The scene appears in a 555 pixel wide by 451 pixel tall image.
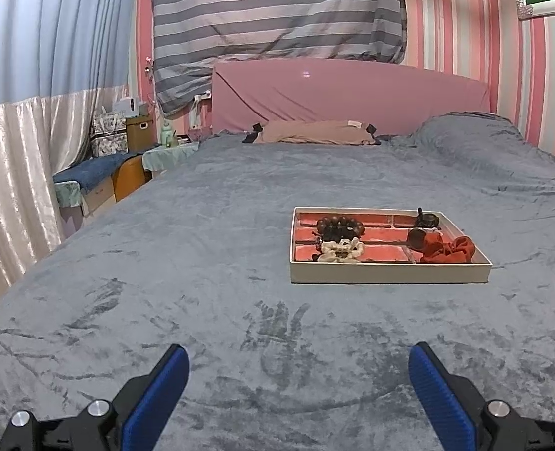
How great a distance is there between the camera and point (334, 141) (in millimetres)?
1695

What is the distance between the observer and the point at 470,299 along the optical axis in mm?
378

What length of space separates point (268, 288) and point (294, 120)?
1730 millimetres

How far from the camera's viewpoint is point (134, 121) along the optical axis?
199.2cm

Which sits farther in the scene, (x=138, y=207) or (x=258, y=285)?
(x=138, y=207)

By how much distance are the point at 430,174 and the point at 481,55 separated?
1.607 metres

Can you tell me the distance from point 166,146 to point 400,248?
6.414 ft

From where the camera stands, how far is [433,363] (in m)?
0.090

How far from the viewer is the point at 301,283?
0.442 m

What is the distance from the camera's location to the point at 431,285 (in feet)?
1.375

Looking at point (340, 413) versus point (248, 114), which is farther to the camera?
point (248, 114)

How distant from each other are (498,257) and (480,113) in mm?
1672

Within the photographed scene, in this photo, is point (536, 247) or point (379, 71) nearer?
point (536, 247)

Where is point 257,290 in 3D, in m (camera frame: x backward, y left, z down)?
(-0.428, 0.028, 0.092)

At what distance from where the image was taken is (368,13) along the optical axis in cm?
165.4

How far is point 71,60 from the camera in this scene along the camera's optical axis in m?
1.444

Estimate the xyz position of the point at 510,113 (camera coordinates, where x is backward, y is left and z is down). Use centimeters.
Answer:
(-153.1, -153.4, -81.4)

